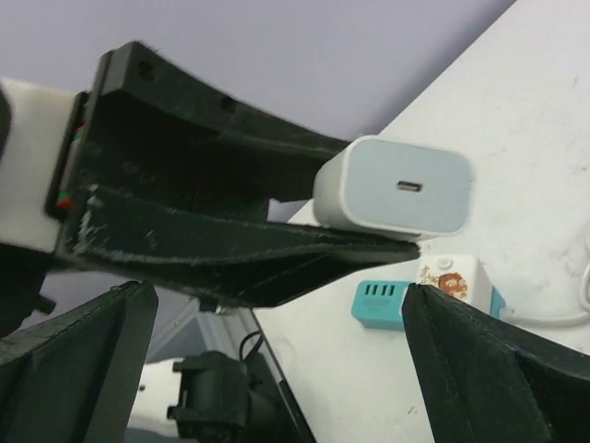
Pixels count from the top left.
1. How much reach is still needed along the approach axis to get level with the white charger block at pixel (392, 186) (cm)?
Roughly 1.4 cm.
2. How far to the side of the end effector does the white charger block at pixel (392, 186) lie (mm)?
Around 35 mm to the right.
